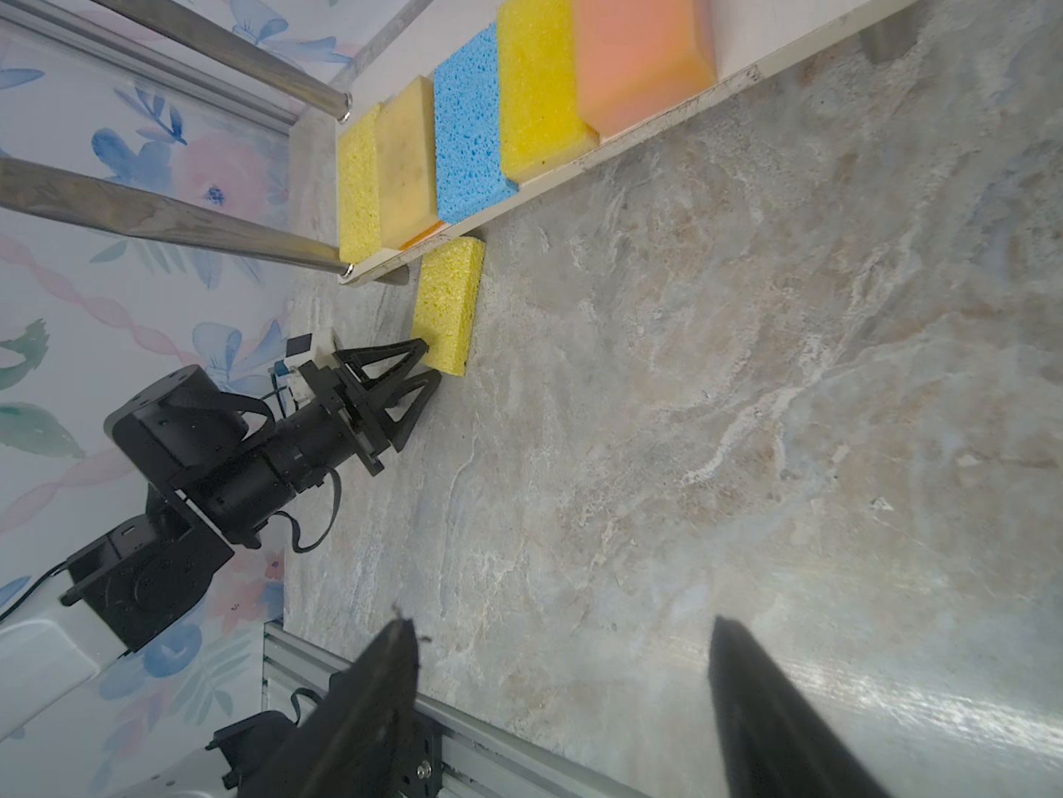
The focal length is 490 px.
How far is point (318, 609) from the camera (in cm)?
62.0
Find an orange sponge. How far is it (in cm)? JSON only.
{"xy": [645, 46], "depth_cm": 25.0}
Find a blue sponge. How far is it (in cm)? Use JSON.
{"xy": [475, 186], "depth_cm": 35.6}
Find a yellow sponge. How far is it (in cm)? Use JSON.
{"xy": [548, 137], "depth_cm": 30.6}
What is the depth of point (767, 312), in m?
0.298
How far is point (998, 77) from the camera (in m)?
0.237
